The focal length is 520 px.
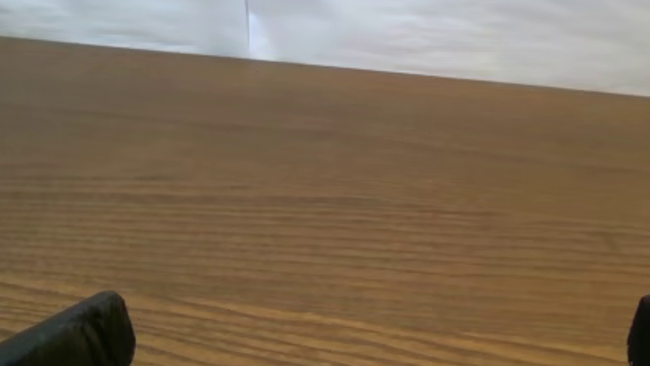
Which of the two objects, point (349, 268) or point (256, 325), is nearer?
point (256, 325)

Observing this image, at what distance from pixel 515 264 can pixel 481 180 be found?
0.10 meters

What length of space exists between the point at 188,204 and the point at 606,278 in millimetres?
315

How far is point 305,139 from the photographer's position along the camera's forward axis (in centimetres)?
49.7

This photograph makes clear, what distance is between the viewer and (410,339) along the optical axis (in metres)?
0.31

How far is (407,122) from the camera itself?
52.7 cm

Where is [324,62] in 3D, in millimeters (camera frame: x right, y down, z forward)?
(1, -151, 643)

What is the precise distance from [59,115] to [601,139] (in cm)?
54.6

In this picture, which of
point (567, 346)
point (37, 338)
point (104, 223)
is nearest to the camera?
point (37, 338)

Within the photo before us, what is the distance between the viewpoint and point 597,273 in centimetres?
34.8

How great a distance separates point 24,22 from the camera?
2.298 feet

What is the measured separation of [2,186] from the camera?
438 millimetres

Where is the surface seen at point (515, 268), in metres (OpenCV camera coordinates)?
(0.134, 0.060, 0.353)

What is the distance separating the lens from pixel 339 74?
2.045 ft

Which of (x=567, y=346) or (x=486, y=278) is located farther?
(x=486, y=278)

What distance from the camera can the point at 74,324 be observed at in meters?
0.09

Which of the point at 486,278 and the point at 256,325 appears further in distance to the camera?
the point at 486,278

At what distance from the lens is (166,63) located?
645mm

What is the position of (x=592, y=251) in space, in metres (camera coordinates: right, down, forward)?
(0.199, 0.051, 0.366)

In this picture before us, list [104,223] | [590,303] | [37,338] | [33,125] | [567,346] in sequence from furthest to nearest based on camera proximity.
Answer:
[33,125] → [104,223] → [590,303] → [567,346] → [37,338]

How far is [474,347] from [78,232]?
286 mm

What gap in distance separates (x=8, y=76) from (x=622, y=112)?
0.69 metres

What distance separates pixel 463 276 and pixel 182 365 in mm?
183
